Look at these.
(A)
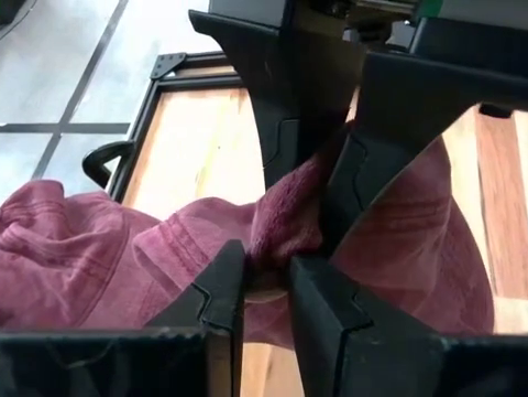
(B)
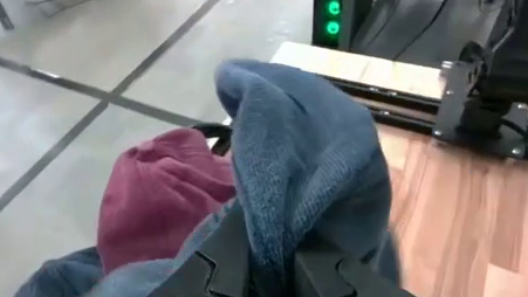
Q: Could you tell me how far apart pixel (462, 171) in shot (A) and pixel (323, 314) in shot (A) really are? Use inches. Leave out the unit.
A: 19
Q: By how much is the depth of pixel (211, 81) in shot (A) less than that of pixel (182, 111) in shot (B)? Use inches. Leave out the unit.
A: 55
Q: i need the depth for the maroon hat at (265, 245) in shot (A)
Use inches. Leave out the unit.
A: 4
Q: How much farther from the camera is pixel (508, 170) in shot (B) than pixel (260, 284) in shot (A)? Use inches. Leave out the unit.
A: 20
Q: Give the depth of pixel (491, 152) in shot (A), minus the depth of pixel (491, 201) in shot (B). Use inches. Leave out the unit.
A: -4
